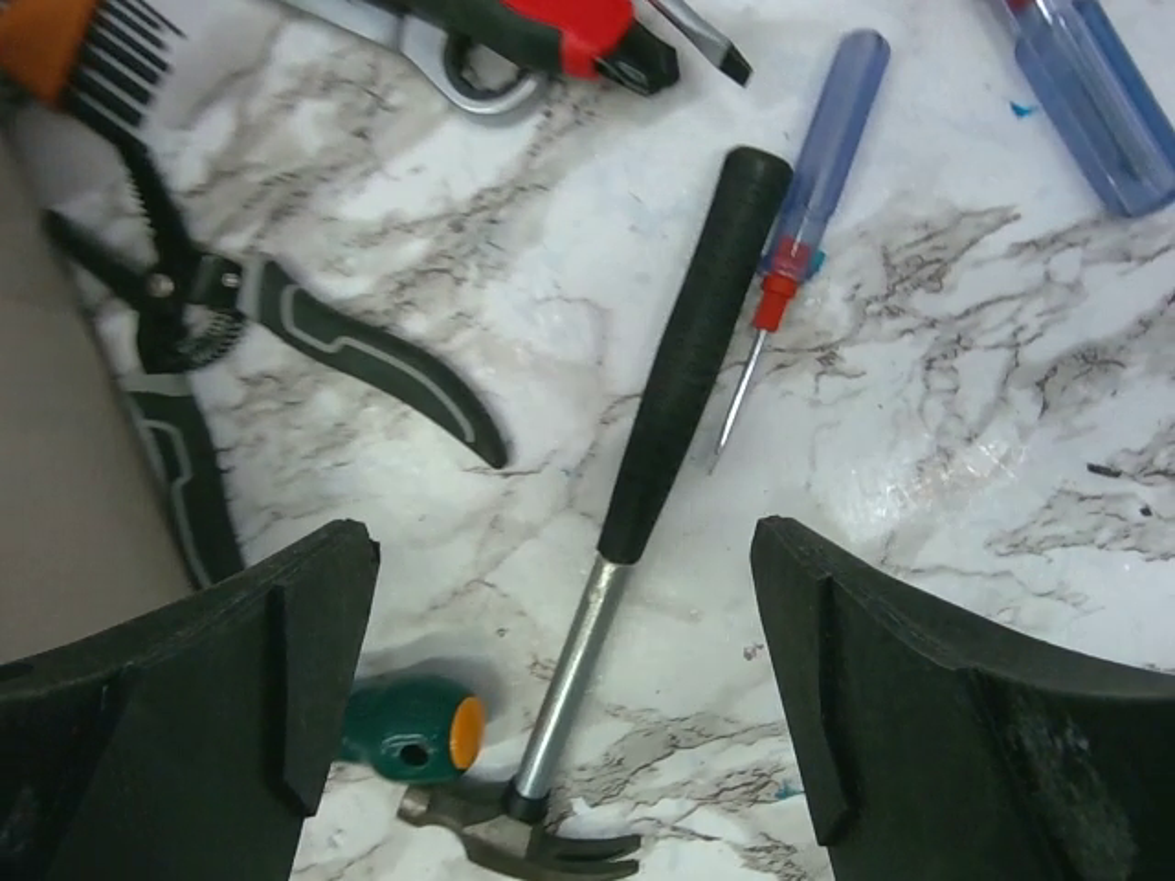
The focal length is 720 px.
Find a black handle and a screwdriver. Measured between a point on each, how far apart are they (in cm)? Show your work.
Black handle: at (753, 184), depth: about 20.2 cm
Screwdriver: at (863, 54), depth: about 19.8 cm
Offset across the image: about 4.7 cm
Depth offset = 20.2 - 19.8 = 0.4 cm
Total distance = sqrt(offset across the image^2 + depth offset^2) = sqrt(4.7^2 + 0.4^2) = 4.7 cm
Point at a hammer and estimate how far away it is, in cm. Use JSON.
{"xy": [496, 817], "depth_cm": 23.8}
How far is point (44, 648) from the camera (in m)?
0.182
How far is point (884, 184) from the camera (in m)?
0.211
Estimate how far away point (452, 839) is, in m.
0.259
